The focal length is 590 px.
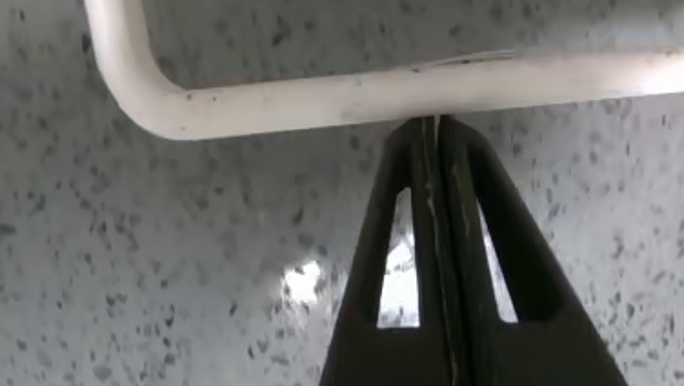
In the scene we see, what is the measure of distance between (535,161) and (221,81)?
87 millimetres

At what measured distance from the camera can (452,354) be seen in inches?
2.89

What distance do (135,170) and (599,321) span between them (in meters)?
0.138

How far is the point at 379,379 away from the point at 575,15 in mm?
119

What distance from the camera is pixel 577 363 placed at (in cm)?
6.9

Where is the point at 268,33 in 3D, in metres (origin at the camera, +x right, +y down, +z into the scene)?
(-0.018, -0.041, 0.150)

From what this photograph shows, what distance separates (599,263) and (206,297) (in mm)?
112

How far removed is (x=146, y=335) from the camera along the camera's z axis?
171 mm

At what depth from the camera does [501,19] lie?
0.149 meters

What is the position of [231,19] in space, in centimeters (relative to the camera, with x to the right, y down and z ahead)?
(-2.8, -4.4, 14.9)

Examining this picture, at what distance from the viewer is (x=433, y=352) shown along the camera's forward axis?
73 mm

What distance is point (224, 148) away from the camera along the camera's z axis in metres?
0.157

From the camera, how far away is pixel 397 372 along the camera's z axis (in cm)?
7.2

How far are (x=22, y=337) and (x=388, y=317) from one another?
10.1 cm

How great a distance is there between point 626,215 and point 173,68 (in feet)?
0.428

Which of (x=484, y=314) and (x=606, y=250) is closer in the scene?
(x=484, y=314)

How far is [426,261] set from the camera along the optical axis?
0.088 m

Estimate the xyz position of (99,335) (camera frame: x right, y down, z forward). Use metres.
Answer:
(-0.067, 0.040, 0.171)

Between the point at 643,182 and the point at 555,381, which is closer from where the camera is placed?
the point at 555,381

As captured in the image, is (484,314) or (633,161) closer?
(484,314)

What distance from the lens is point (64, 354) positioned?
6.77 inches

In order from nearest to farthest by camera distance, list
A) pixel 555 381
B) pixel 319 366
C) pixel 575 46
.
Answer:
pixel 555 381 < pixel 575 46 < pixel 319 366

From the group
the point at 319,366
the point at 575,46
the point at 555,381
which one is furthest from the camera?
the point at 319,366
